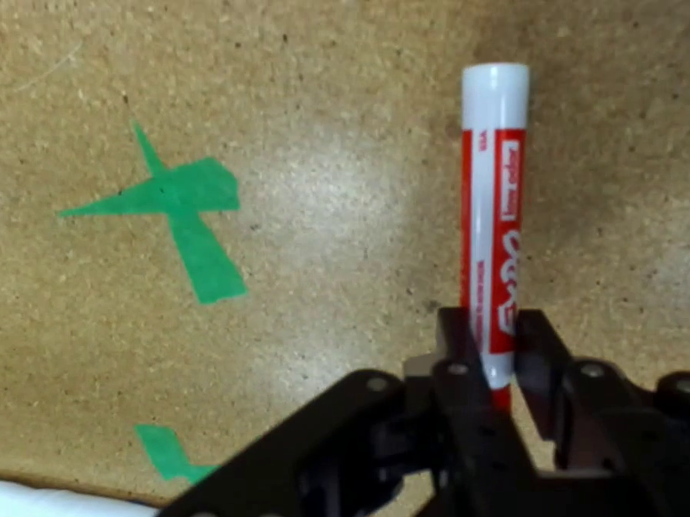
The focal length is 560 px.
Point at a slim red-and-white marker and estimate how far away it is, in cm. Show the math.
Position in the image: (494, 223)
Edge pixels: (461, 234), (519, 235)
Apparent span = √((519 − 461)² + (235 − 234)²) = 58 px
True span ≈ 1.6 cm
Depth = focal length × true span ÷ apparent span = 560 × 1.6 ÷ 58 = 15.4 cm
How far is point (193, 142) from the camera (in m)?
0.191
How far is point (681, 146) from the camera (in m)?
0.166
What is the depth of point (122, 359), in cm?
26.2
